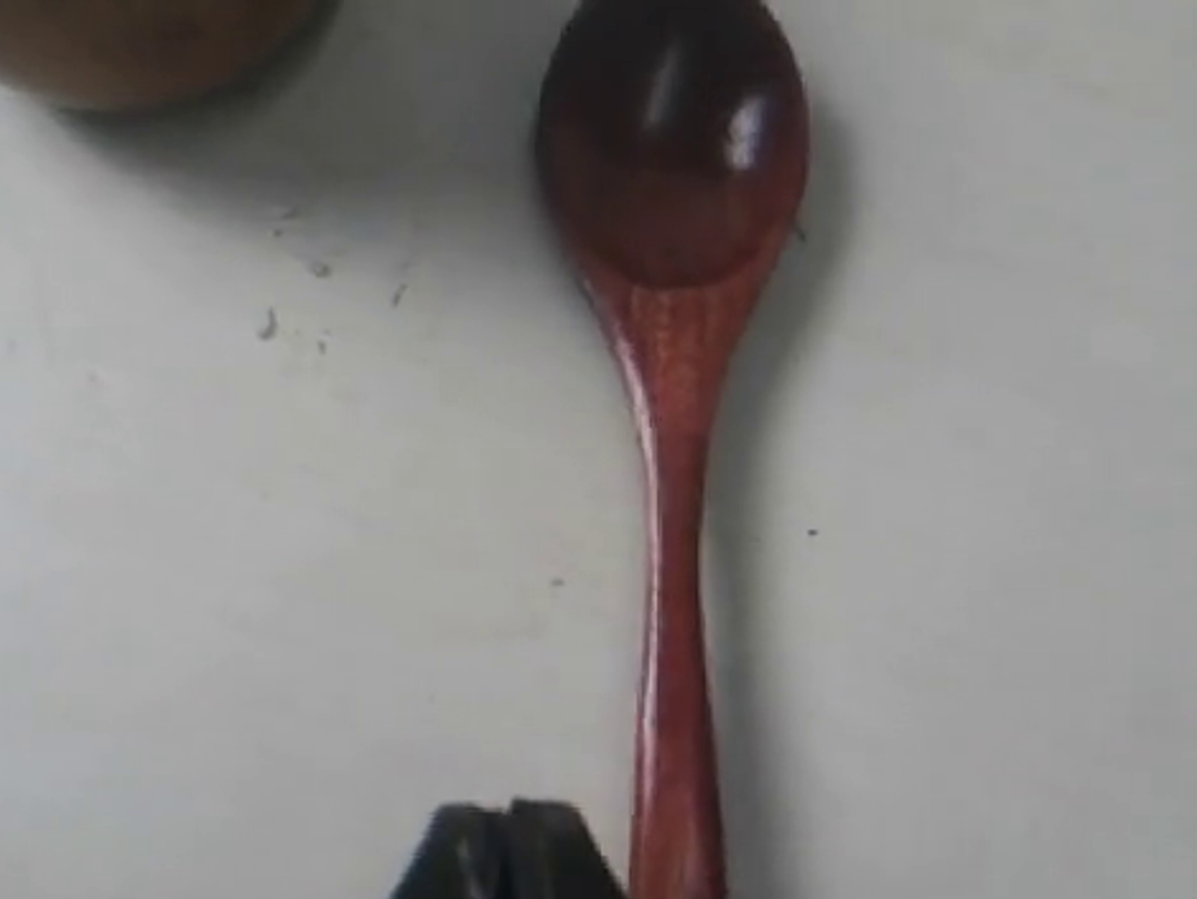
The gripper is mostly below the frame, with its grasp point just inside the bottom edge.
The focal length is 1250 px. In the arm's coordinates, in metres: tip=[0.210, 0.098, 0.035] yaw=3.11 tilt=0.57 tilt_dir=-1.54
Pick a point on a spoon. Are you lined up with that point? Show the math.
Spoon: pixel (676, 103)
Where the gripper would land: (519, 875)
Error right in the picture ≈ 0.021 m
Error up in the picture ≈ 0.112 m
Picture right, in the arm's axes = (cos(yaw), sin(yaw)) = (cos(3.11), sin(3.11)) = (-1.000, 0.032)
Picture up, in the arm's axes = (-sin(yaw), cos(yaw)) = (-0.032, -1.000)
Move = error right × picture right + error up × picture up = 0.021 × (-1.000, 0.032) + 0.112 × (-0.032, -1.000) = (-0.025, -0.111) m
Goal = tip + move = (0.210, 0.098) + (-0.025, -0.111) = (0.185, -0.013) m
Distance to move = √((-0.025)² + (-0.111)²) = 0.114 m
Lined up (within 0.02 m)? 0.114 ≥ 0.02, so no
